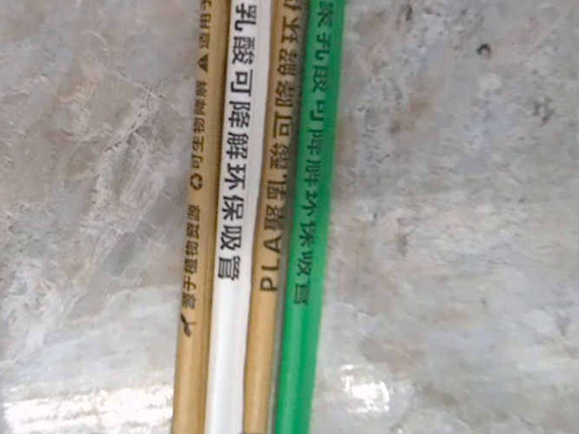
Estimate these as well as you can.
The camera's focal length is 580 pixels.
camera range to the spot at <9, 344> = 0.16 meters
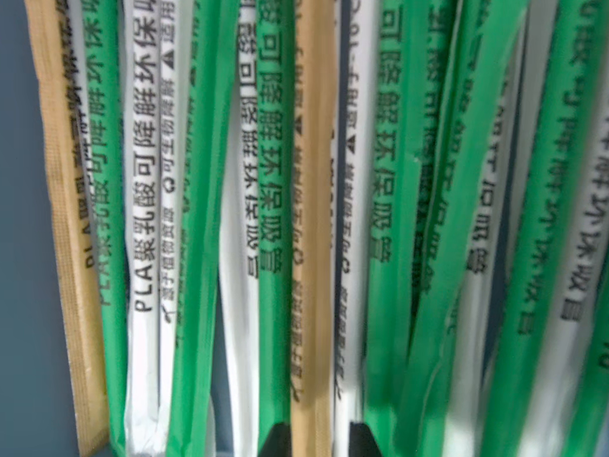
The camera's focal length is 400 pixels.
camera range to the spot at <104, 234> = 0.12 meters
